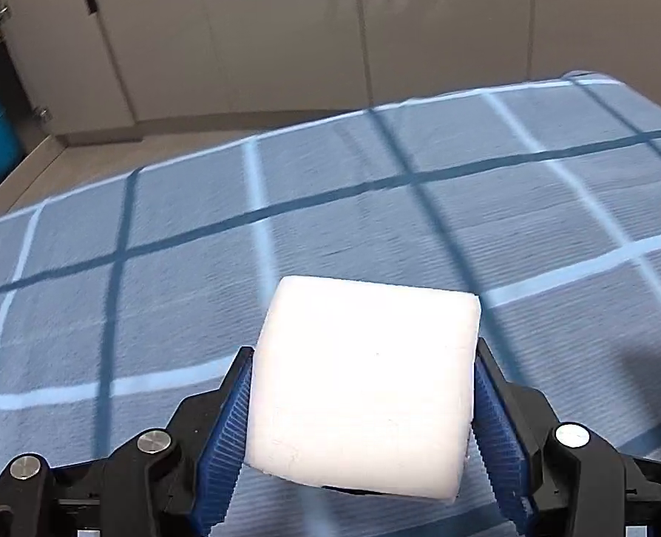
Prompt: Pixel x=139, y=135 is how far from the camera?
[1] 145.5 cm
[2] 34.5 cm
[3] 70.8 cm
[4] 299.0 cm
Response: [1]

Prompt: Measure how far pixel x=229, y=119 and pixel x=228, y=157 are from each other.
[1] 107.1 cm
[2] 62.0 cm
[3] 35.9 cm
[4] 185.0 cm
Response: [1]

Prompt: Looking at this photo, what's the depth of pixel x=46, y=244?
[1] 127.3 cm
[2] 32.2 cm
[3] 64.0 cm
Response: [2]

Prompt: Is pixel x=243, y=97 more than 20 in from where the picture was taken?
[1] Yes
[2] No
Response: [1]

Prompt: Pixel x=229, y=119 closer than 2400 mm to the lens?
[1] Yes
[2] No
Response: [1]

